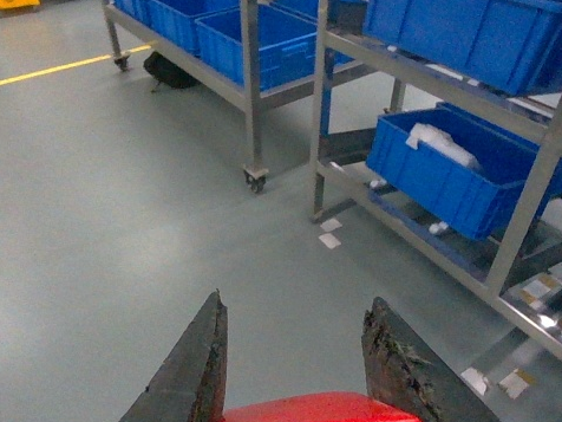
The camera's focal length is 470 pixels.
- foreground pick, the spot at x=533, y=220 vs the spot at x=314, y=219: spot at x=533, y=220
- the spot at x=490, y=101 to the spot at x=540, y=193 straight line (centimeters): 20.3
- shallower of the spot at x=490, y=101 and the spot at x=429, y=205: spot at x=490, y=101
- camera depth of the spot at x=210, y=417 (centimeters): 7.8
- the spot at x=540, y=193 camera depth (centimeters): 93.0
- depth to the spot at x=537, y=170 (centimeters): 91.2
- measured distance the spot at x=314, y=219 to the spot at x=537, y=170 (centimeters): 86.7
